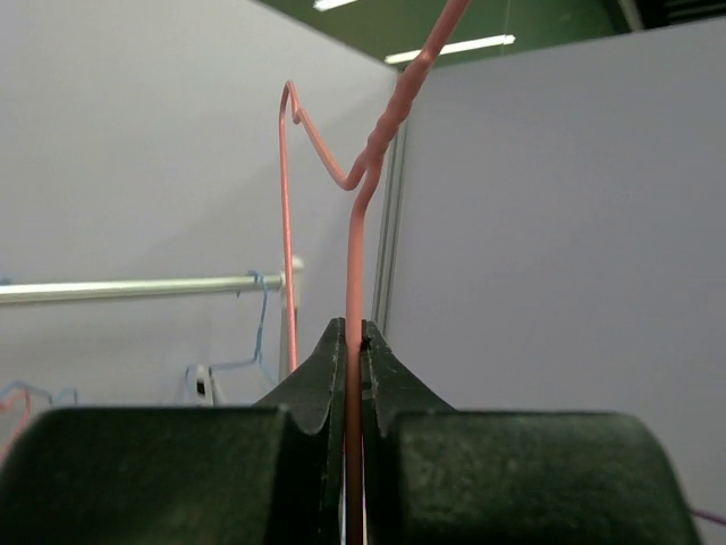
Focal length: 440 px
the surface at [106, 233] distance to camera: 56.5 cm
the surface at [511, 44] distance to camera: 219.5 cm
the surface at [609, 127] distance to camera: 72.1 cm
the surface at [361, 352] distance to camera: 12.5 cm
